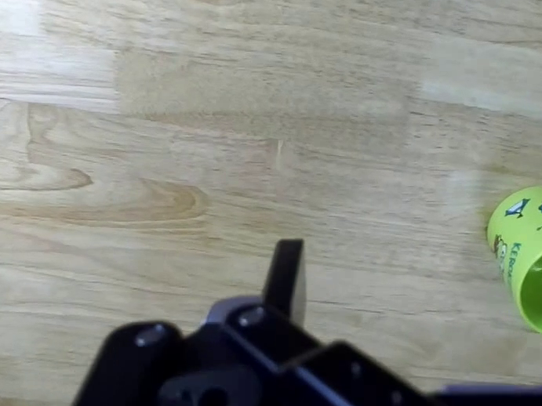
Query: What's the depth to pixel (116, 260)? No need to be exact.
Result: 0.53 m
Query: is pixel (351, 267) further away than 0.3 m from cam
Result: Yes
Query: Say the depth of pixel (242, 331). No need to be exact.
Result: 0.11 m
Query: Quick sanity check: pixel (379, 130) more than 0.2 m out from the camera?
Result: Yes
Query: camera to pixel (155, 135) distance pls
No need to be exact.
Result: 0.47 m
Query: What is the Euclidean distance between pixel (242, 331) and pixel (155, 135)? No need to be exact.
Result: 0.38 m
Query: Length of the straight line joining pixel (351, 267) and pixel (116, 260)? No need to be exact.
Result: 0.21 m
